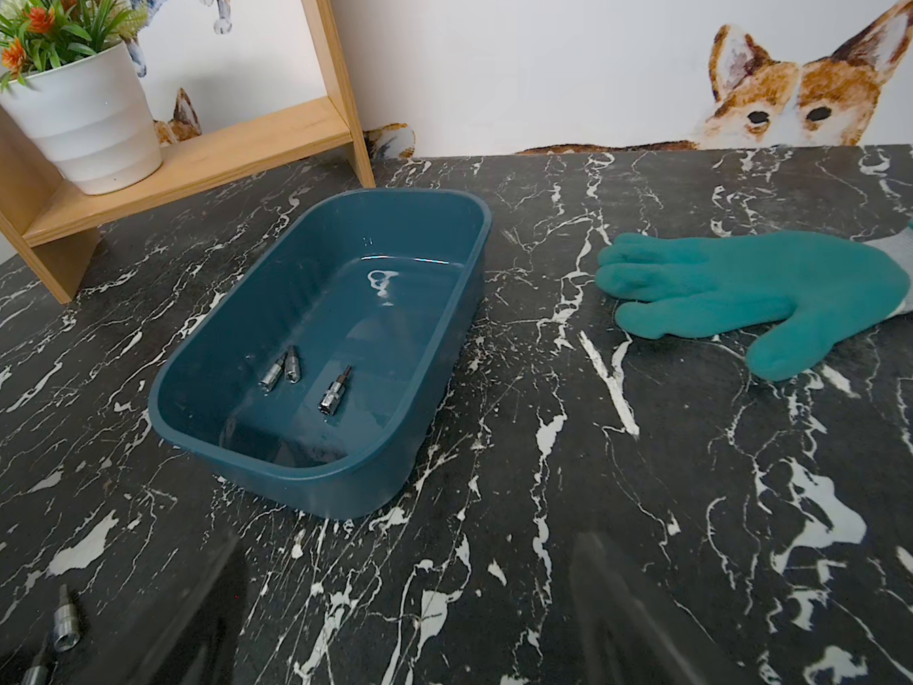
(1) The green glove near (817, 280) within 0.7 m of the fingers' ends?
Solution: yep
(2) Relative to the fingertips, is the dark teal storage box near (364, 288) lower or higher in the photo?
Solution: higher
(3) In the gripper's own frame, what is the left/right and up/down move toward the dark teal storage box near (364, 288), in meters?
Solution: left by 0.044 m, down by 0.088 m
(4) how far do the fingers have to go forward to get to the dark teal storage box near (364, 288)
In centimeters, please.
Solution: 30.2 cm
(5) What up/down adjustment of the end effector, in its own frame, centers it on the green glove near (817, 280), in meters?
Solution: down by 0.033 m
